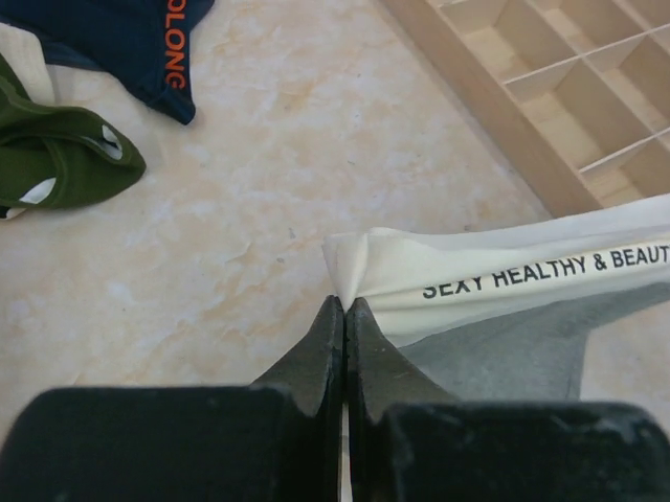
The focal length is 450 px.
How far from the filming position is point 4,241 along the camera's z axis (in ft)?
1.106

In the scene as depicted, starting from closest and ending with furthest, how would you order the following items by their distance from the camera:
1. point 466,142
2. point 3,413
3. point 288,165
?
point 3,413, point 288,165, point 466,142

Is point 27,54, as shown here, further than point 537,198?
No

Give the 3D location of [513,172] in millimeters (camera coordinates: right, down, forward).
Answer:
(173, -76, 432)

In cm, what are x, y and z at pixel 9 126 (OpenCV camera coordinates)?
(-22.6, -8.7, 31.7)

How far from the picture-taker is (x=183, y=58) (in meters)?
0.430

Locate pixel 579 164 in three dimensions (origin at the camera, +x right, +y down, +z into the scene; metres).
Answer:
(0.245, -0.086, 0.443)

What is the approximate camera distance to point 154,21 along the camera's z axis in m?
0.414

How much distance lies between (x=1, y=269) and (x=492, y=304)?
33.8 cm

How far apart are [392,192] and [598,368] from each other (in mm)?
223

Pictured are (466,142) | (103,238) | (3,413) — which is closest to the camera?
(3,413)

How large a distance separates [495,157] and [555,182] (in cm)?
6.4

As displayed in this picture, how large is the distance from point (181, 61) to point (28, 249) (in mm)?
216

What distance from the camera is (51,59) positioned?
0.405 metres

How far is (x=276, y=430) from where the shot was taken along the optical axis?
0.113 ft

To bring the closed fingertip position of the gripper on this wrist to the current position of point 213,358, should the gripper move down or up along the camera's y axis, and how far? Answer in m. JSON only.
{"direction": "down", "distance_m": 0.056}

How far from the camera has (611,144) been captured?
0.447 meters

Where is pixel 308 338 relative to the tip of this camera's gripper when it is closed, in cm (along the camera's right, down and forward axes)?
(-1.0, 0.1, -4.4)

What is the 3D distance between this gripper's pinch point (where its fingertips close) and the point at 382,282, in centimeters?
1.5

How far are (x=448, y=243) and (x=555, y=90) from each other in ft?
1.340

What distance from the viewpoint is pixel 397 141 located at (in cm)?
42.9

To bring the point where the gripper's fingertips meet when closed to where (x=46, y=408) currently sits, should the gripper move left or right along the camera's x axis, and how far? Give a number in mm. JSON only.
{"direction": "left", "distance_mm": 25}

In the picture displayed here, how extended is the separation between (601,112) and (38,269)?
522 millimetres

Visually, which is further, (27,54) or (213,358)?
(27,54)

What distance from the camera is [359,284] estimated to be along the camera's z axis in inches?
5.80

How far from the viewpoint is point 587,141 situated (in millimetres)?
459
